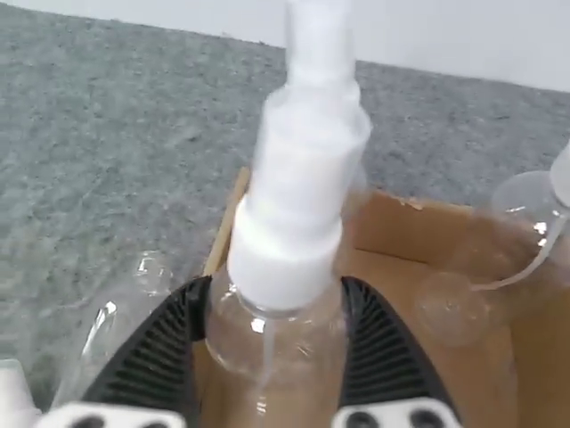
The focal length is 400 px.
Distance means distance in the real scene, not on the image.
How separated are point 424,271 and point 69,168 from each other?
22.7cm

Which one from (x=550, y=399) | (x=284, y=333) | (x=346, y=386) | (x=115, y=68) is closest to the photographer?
(x=346, y=386)

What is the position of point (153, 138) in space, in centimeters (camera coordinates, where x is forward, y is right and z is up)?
(26.8, -9.2, 5.1)

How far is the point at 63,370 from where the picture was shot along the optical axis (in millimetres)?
186

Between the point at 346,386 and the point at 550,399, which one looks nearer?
the point at 346,386

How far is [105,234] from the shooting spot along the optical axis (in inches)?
8.85

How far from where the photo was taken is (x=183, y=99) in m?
0.29

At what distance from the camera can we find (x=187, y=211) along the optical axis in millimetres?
237

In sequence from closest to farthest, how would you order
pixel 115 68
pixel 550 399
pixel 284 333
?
pixel 284 333 < pixel 550 399 < pixel 115 68

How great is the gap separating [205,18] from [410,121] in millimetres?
181

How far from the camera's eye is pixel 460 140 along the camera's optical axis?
0.32 metres

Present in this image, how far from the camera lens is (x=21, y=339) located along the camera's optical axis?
192 mm

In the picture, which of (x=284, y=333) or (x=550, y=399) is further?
(x=550, y=399)

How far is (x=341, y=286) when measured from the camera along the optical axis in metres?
0.13

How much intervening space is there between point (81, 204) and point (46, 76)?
129 mm

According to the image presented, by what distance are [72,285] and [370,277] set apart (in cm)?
16.3

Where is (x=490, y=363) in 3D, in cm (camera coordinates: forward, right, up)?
(21.2, 10.4, -7.8)

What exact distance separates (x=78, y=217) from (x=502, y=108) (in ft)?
1.08

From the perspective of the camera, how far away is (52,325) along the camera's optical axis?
19.6 cm

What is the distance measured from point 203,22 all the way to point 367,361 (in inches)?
12.12

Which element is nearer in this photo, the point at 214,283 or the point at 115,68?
the point at 214,283

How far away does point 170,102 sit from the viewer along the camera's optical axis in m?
0.29

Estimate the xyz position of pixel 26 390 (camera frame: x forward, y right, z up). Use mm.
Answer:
(181, -121, -79)
